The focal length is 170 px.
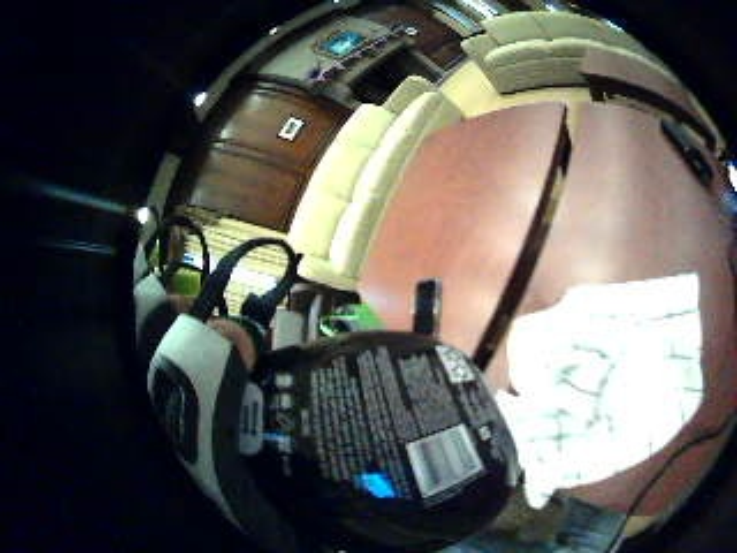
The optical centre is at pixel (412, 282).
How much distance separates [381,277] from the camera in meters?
0.584

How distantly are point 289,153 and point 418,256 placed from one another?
310.5 cm

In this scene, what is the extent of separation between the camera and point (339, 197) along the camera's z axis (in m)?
1.270

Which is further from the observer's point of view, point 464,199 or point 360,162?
point 360,162

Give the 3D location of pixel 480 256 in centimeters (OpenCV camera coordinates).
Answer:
(13.3, -5.1, 32.7)

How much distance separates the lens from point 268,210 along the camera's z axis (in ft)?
7.204

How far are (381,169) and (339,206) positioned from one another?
0.508 meters

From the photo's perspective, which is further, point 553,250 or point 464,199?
point 464,199

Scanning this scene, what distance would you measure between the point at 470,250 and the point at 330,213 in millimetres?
1323

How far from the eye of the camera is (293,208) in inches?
91.99

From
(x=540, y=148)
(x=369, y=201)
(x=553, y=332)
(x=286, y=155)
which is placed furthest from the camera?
(x=286, y=155)

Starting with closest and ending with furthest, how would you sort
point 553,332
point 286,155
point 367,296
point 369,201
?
point 553,332 < point 367,296 < point 369,201 < point 286,155

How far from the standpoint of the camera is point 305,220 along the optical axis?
1.248 metres

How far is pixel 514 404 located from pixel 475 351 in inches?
4.76

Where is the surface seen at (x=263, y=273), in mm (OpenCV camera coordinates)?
(-1381, -90, 1296)

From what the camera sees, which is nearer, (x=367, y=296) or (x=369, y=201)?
(x=367, y=296)

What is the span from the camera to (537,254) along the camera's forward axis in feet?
0.873

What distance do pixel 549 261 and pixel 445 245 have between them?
23.1 cm

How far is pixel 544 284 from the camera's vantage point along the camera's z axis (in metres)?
0.219

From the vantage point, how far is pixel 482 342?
28.7 cm

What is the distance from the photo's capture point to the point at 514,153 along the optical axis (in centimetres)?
28.5

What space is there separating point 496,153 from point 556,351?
1.402 feet

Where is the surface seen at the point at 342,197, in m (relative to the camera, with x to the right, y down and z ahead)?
(-0.575, -0.702, 1.275)
